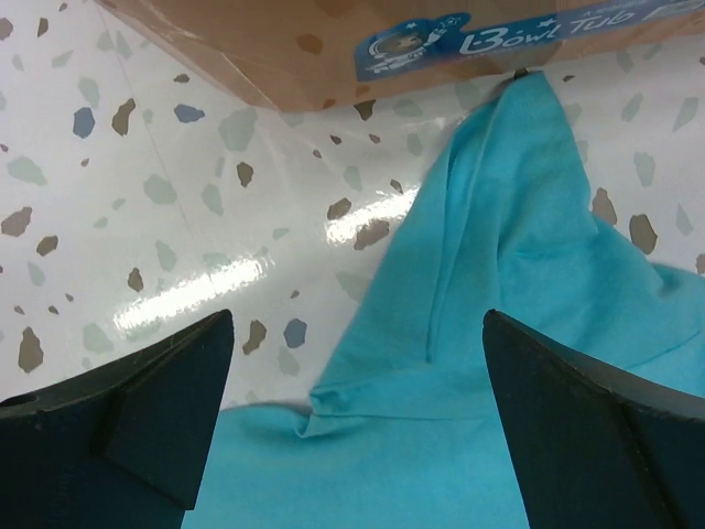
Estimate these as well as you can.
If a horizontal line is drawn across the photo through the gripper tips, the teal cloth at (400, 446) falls below it.
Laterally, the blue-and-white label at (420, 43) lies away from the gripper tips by 2 cm to the right.
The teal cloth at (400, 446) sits 11 cm from the gripper's fingertips.
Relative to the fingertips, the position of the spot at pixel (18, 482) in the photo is lower.
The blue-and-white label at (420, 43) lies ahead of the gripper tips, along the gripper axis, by 6 cm.
